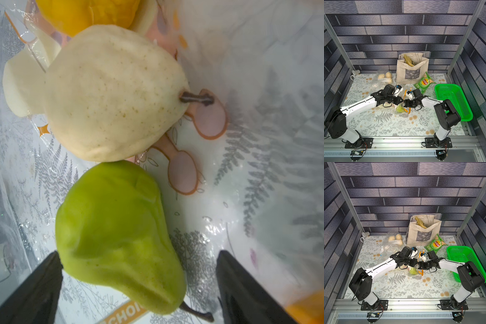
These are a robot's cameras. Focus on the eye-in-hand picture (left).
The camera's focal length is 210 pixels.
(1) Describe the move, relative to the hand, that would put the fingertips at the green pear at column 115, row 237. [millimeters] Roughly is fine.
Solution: 11 mm left, 2 mm up and 11 mm forward.
